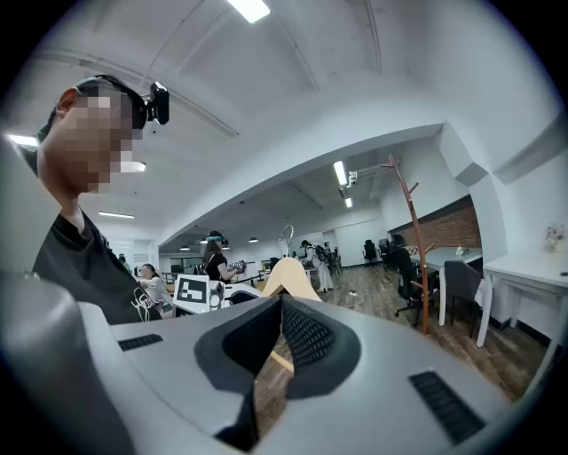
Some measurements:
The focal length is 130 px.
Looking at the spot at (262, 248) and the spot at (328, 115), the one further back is the spot at (262, 248).
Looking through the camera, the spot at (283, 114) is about 1.6 metres away.
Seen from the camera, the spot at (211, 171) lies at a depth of 2.4 metres.
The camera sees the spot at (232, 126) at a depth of 1.9 metres.
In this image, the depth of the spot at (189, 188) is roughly 2.9 metres.
